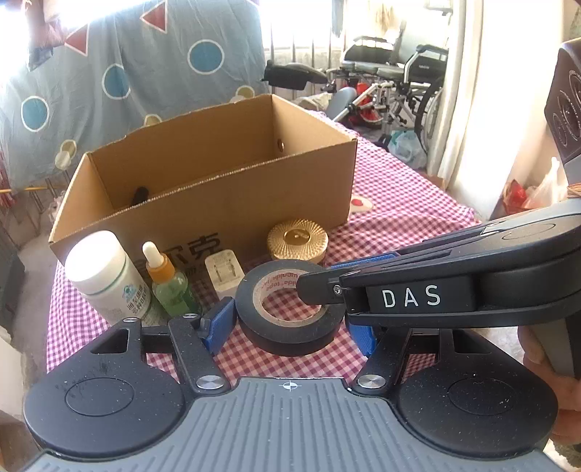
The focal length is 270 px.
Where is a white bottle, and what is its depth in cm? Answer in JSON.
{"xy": [100, 269], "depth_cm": 15.1}
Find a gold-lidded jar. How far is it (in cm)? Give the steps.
Position in the image: (303, 240)
Endpoints: (267, 237), (327, 243)
Size in the image = sqrt((327 - 267)**2 + (243 - 237)**2) = 60 px
True size ~ 5.6 cm
Distance from the camera = focal length * true size / size in the image = 270 * 5.6 / 60 = 25.2 cm
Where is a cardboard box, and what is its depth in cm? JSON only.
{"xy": [261, 138], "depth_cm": 41.8}
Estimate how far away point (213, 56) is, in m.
1.237
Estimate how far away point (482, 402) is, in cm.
4.4
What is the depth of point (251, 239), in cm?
26.8
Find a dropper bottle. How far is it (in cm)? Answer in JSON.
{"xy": [170, 285], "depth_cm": 19.7}
